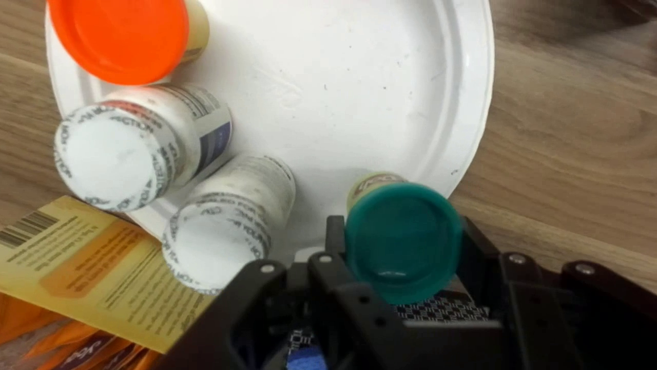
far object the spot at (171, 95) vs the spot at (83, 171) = The spot at (171, 95)
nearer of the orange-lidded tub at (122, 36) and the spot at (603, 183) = The orange-lidded tub at (122, 36)
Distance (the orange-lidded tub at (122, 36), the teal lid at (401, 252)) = 14.0cm
